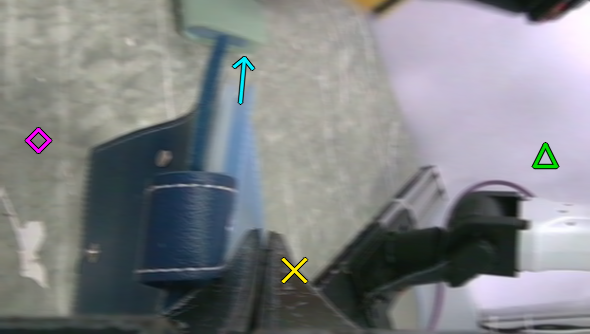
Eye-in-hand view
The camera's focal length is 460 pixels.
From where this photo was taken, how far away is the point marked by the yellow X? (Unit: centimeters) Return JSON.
{"result_cm": 11}
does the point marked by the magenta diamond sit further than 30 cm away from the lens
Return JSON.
{"result": false}
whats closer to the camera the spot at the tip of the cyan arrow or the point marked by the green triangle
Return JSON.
{"result": "spot at the tip of the cyan arrow"}
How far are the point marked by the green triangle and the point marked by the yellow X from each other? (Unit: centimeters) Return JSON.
{"result_cm": 70}
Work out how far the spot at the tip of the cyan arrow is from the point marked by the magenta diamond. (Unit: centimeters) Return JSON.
{"result_cm": 21}
